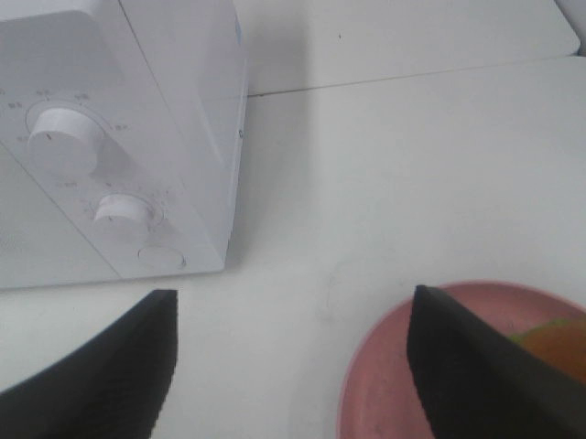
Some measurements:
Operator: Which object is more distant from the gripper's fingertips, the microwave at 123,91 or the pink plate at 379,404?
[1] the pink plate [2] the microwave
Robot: 1
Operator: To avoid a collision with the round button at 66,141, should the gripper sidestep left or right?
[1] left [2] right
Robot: 2
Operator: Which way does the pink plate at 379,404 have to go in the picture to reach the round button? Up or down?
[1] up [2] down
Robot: 1
